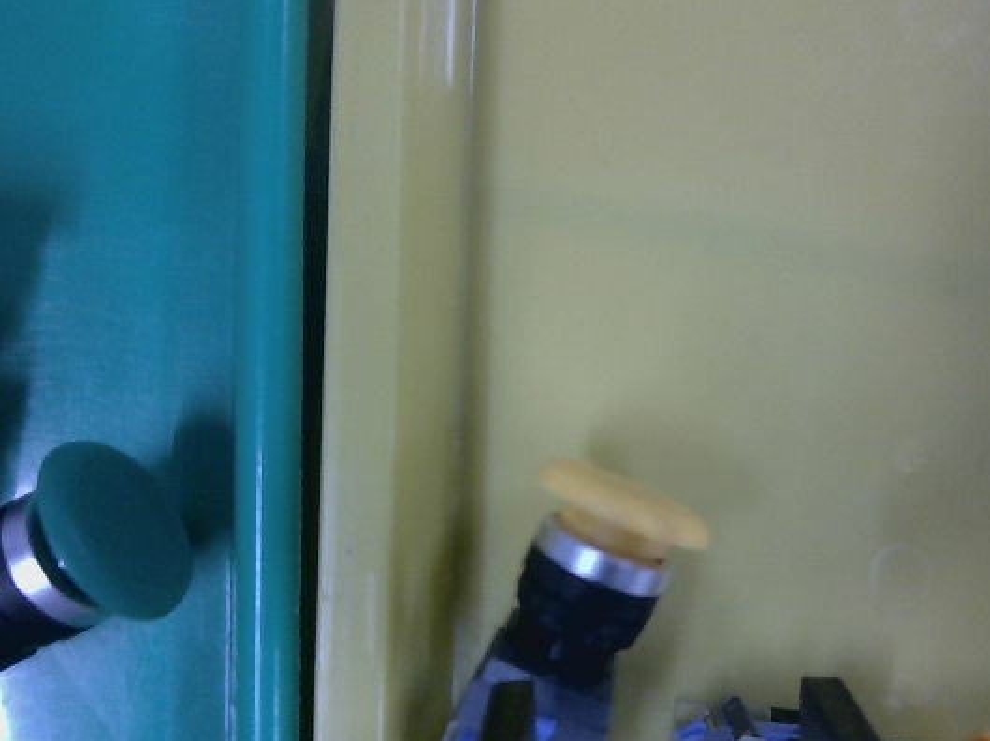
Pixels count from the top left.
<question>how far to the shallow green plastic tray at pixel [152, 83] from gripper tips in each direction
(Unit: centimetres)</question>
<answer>The shallow green plastic tray is 11.2 cm left, 12.7 cm up and 4.7 cm forward.</answer>
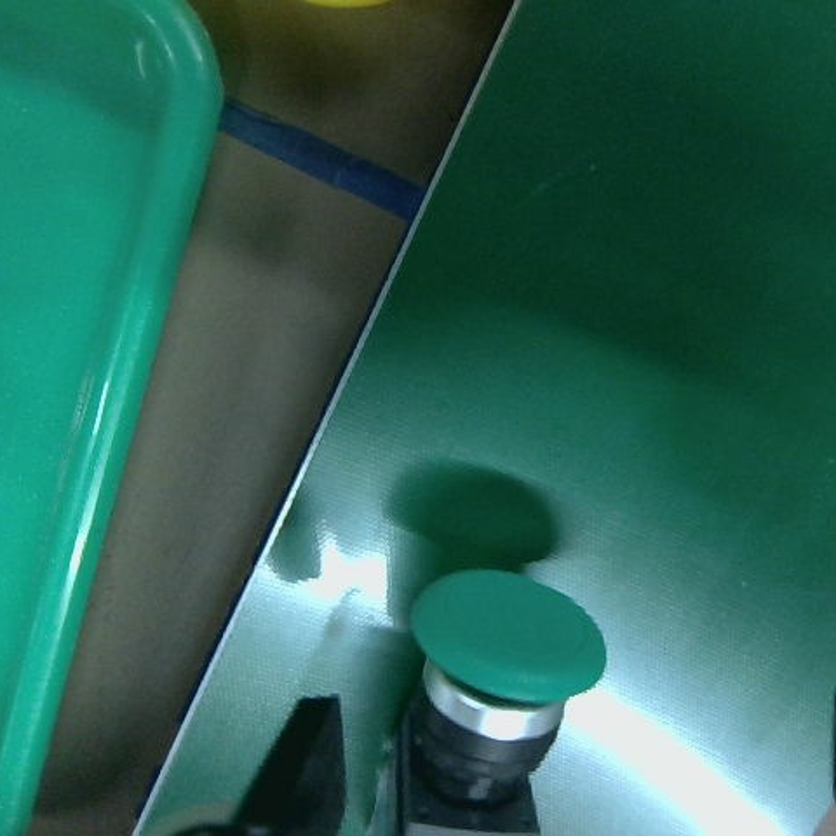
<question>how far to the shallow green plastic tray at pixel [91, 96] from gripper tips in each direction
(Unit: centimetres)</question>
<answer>The shallow green plastic tray at pixel [91, 96] is 12.1 cm left, 13.3 cm up and 5.9 cm forward.</answer>
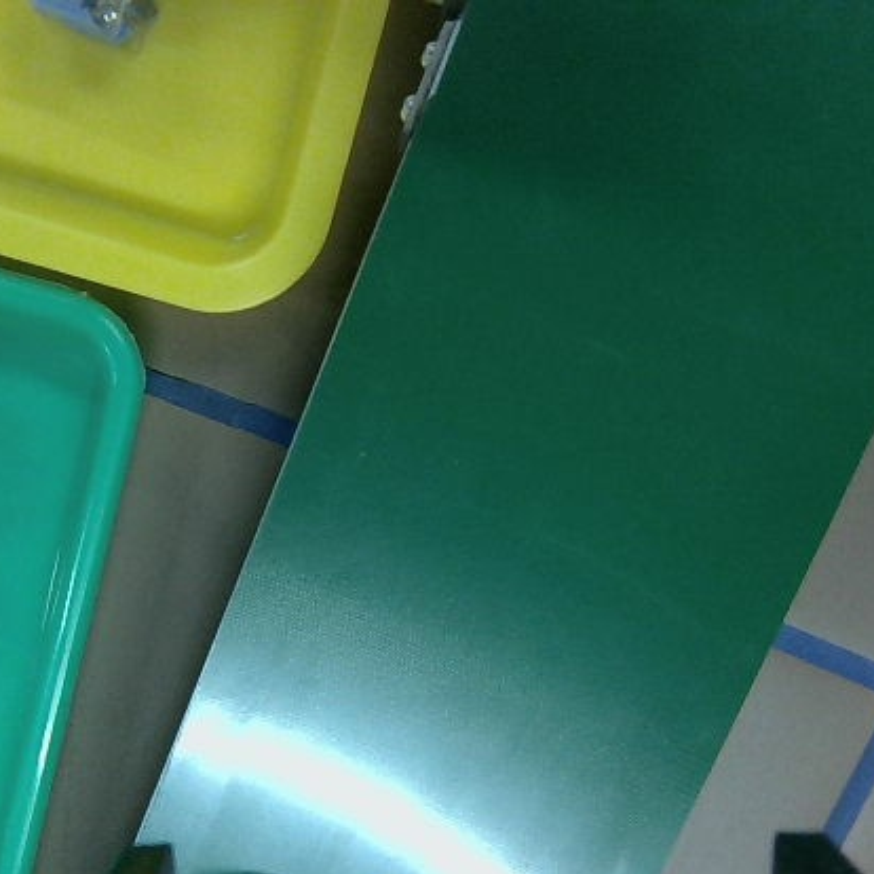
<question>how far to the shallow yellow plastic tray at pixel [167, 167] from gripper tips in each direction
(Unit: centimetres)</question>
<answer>The shallow yellow plastic tray is 8.7 cm left, 15.0 cm up and 18.0 cm forward.</answer>
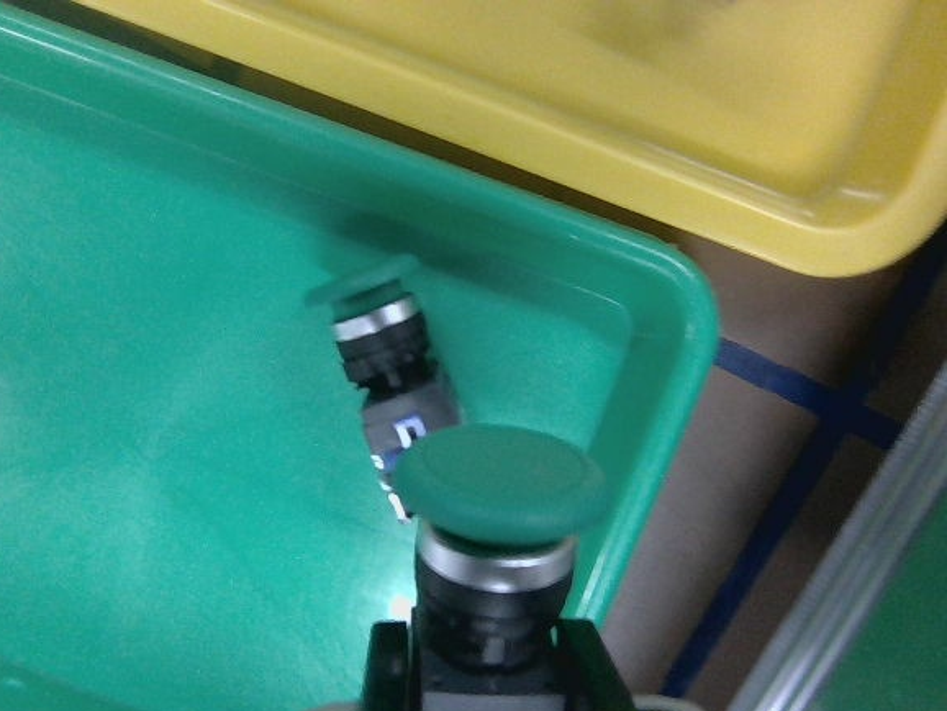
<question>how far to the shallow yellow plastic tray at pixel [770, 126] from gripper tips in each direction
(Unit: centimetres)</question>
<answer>The shallow yellow plastic tray at pixel [770, 126] is 9.9 cm right, 13.3 cm up and 10.1 cm forward.</answer>
